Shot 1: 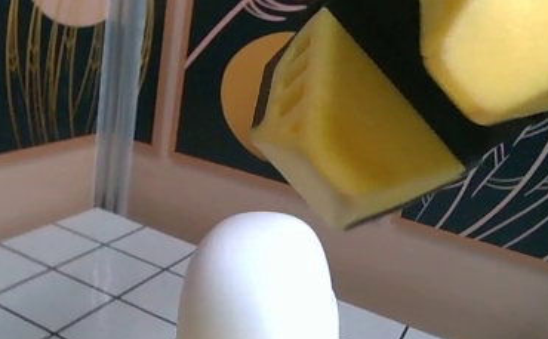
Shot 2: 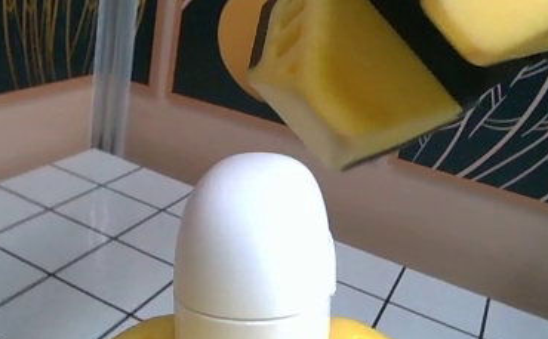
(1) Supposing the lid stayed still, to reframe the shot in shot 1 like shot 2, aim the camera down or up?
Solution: down
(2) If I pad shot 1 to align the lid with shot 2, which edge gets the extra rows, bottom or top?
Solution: bottom
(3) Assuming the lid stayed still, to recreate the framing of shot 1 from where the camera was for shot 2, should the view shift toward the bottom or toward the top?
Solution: toward the top
